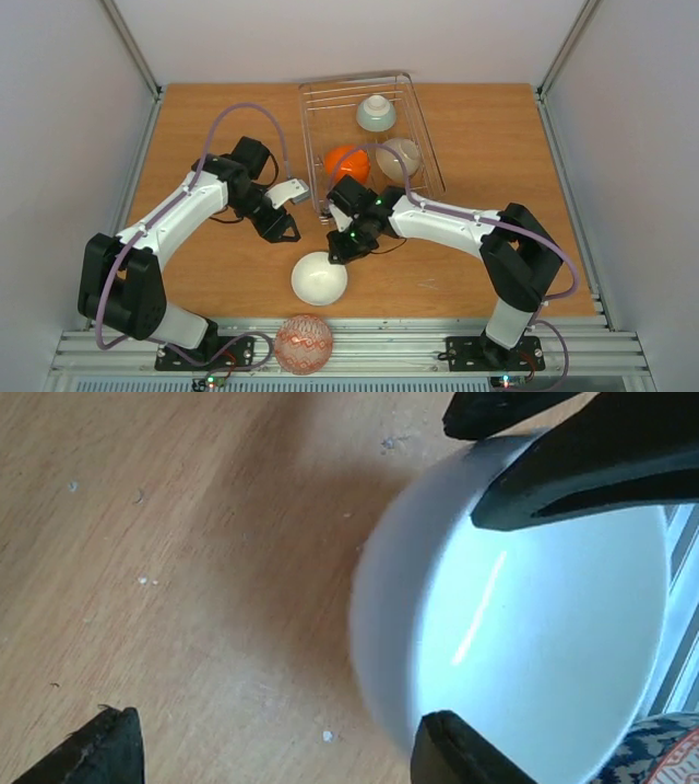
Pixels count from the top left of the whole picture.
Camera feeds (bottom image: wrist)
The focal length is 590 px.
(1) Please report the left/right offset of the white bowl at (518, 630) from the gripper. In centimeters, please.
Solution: right 8.4 centimeters
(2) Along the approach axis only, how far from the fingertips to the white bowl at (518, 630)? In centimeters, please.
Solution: 10.1 centimeters
